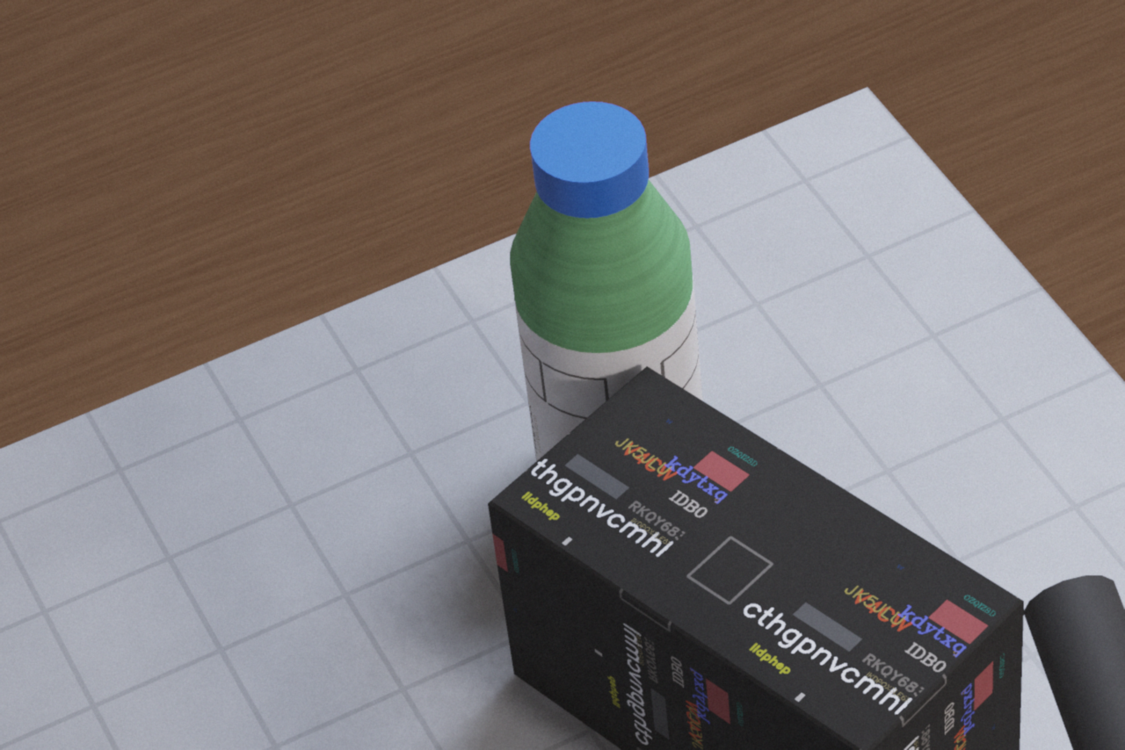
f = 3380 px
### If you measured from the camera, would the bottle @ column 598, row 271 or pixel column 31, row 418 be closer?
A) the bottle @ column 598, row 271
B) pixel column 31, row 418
A)

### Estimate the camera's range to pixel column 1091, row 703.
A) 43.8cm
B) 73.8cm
B)

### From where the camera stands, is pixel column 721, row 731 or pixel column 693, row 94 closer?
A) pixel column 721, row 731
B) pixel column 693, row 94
A)

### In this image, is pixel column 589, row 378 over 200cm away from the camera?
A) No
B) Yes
A)

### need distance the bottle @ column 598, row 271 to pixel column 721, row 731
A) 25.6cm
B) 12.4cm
B)

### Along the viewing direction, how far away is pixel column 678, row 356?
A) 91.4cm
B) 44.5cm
A)

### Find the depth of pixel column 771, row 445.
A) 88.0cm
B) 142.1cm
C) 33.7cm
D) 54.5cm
A)

